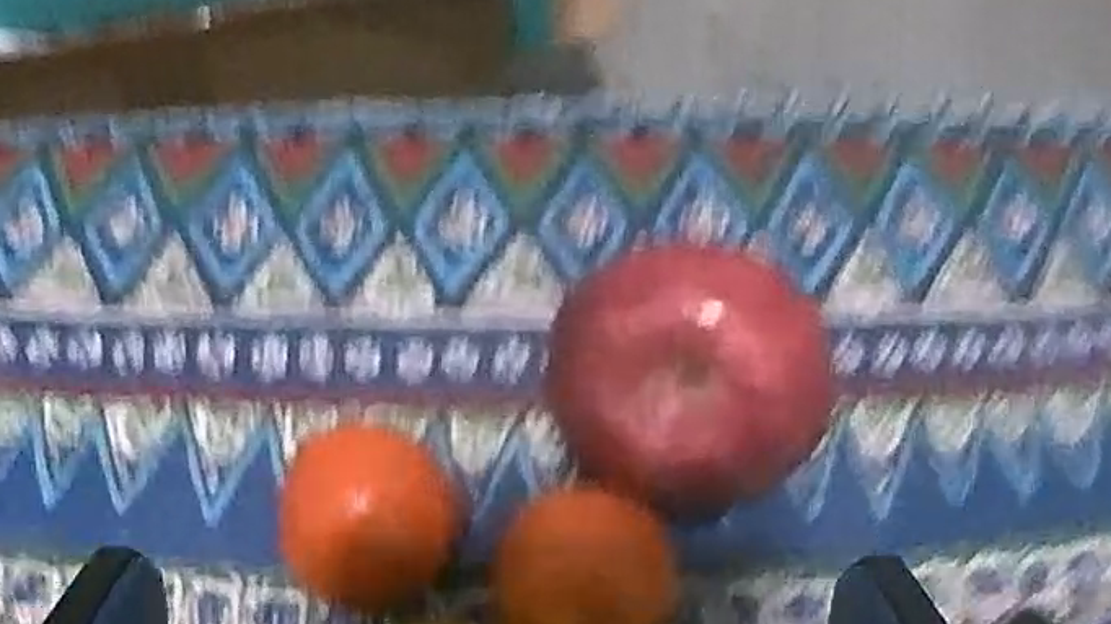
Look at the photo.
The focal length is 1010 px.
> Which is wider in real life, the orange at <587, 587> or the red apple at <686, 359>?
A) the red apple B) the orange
A
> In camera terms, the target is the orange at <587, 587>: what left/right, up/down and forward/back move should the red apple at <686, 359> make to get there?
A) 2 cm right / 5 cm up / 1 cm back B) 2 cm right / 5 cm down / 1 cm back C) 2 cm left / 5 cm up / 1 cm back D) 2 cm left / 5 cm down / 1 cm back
D
